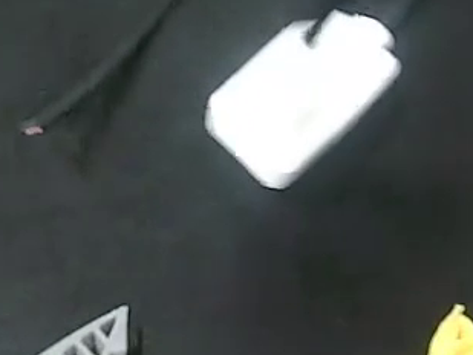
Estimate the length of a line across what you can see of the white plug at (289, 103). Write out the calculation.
Physical size ≈ 5.4 cm
Opposite edges: (234, 155), (378, 22)
Apparent size = √((378 - 234)² + (155 - 22)²) = 196 px
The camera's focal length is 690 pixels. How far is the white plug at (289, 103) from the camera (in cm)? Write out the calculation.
Distance = focal length × physical size / apparent size = 690 × 5.4 / 196 = 19.0 cm
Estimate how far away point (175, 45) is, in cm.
20.0
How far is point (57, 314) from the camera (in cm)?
18.9
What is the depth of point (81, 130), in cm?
19.7
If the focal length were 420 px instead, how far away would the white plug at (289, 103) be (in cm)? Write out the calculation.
Distance = focal length × physical size / apparent size = 420 × 5.4 / 196 = 11.6 cm
